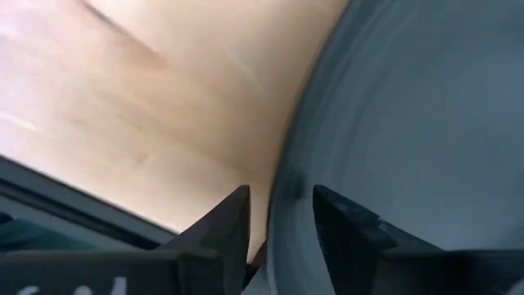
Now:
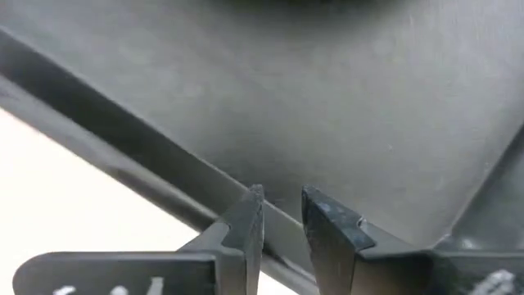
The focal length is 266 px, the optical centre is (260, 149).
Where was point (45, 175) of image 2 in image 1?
out of view
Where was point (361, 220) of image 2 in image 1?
on the gripper
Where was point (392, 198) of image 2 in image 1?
out of view
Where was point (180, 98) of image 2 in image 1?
out of view
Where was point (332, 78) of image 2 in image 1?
out of view
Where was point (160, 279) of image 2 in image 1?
on the gripper
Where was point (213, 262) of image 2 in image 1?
on the gripper
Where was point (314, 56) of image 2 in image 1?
out of view
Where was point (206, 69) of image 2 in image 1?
out of view
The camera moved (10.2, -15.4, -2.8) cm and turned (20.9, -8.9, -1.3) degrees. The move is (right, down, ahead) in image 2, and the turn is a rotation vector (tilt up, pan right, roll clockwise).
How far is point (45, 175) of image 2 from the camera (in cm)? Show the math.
Match in image 1: out of view, so can't triangulate
Depth ≈ 11.7 cm
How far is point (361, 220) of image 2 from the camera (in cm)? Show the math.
Match in image 1: it moves with the camera, so can't triangulate
Depth ≈ 7.4 cm
